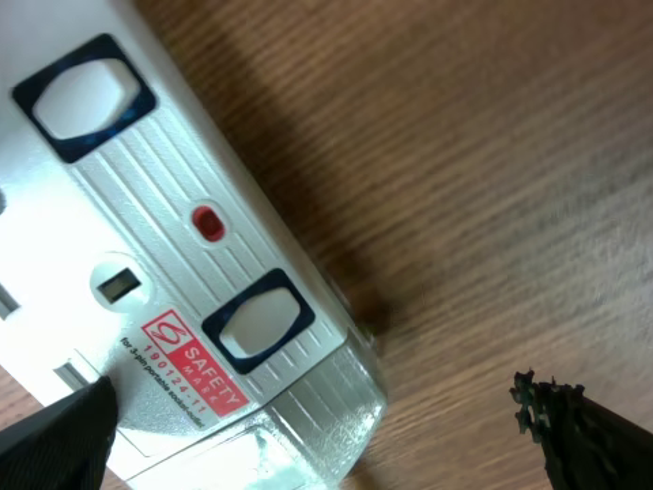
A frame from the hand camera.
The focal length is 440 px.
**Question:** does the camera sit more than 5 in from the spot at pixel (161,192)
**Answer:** no

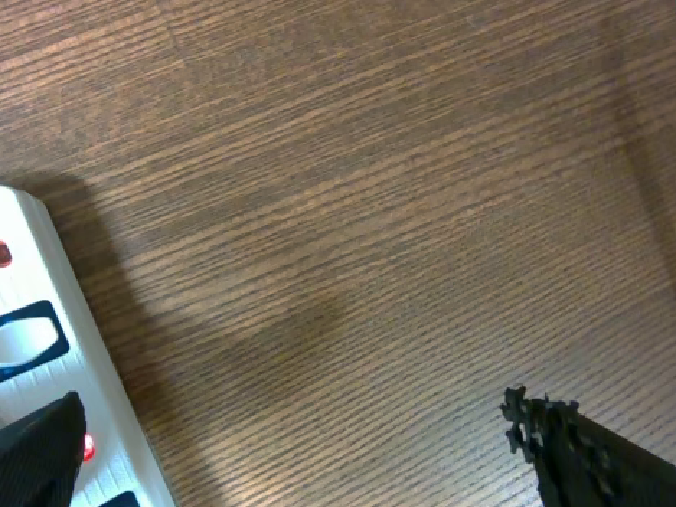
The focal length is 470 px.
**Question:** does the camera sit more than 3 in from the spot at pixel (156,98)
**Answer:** yes

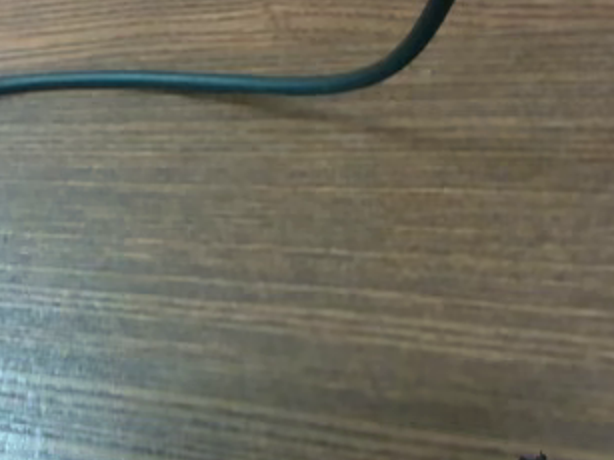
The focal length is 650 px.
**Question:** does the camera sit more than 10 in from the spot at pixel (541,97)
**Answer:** no

